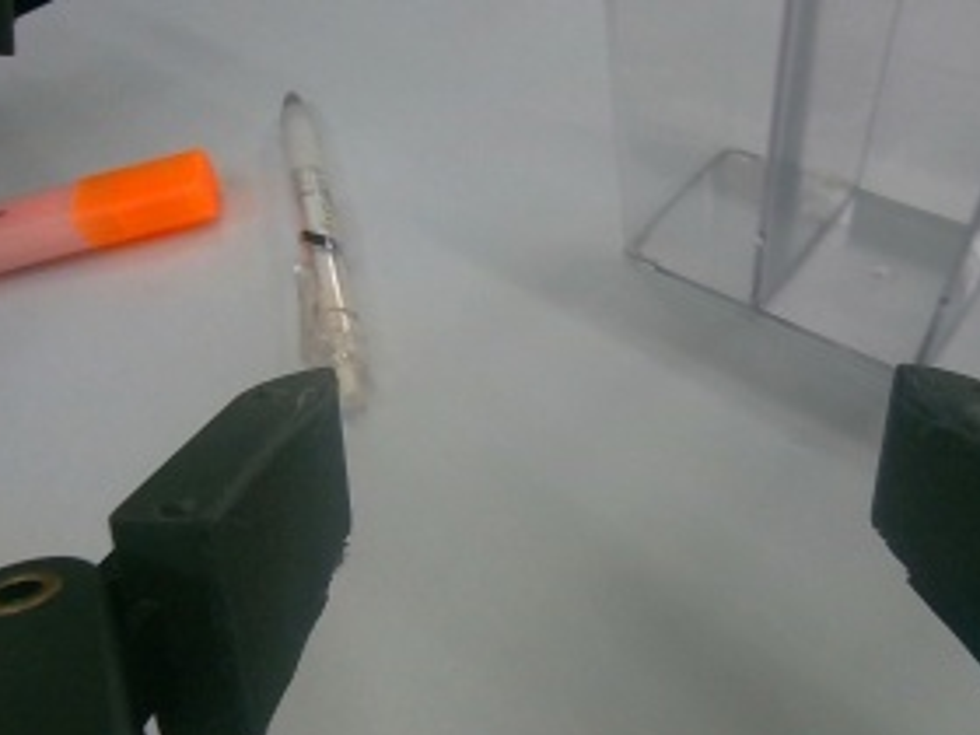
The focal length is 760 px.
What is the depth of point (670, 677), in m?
0.14
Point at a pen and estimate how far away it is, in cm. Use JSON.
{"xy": [330, 320], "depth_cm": 20.9}
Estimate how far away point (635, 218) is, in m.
0.20
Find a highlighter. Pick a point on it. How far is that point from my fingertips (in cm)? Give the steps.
Where the fingertips would meet: at (619, 464), depth ~ 11.2 cm
Highlighter: at (155, 197), depth ~ 22.9 cm
Ahead = object depth - fingertip depth = 22.9 - 11.2 = 11.7 cm
Right of the fingertips ~ -13.1 cm
Down from the fingertips ~ -7.4 cm
Straight-line distance = sqrt(ahead**2 + right**2 + down**2) = sqrt(11.7**2 + (-13.1)**2 + (-7.4)**2) = 19.1 cm
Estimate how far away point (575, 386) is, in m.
0.19
